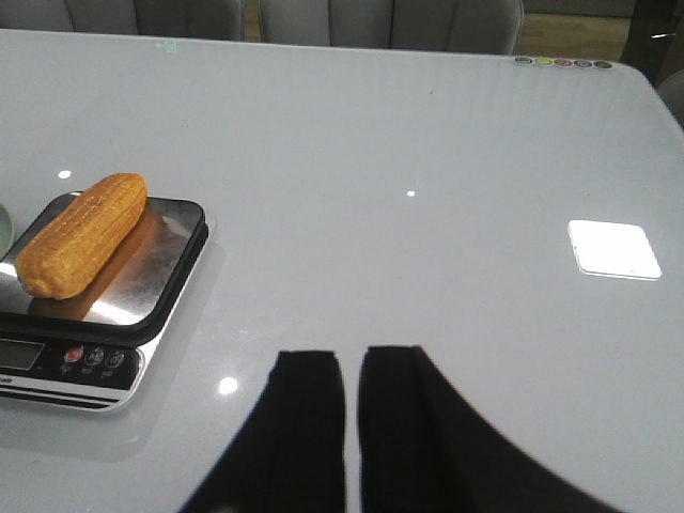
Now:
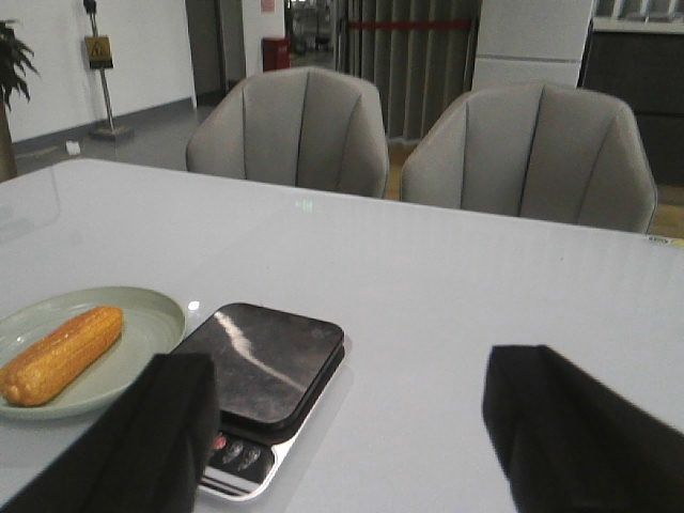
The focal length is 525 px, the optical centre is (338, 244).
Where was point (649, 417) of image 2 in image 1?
on the gripper
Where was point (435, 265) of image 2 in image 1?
[303, 115]
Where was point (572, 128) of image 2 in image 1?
out of view
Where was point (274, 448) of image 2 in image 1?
[139, 349]
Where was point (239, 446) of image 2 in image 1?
[99, 353]
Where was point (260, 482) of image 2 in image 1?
[127, 388]
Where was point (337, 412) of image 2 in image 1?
[209, 294]
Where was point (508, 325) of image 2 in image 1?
[380, 172]
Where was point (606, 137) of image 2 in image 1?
out of view
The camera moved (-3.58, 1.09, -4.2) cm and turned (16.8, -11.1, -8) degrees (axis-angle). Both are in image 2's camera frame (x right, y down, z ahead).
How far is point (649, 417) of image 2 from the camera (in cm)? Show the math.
In image 1: it moves with the camera, so can't triangulate
Estimated depth ≈ 8.1 cm
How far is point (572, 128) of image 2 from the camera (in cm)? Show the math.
In image 1: out of view, so can't triangulate
Estimated depth ≈ 104.9 cm
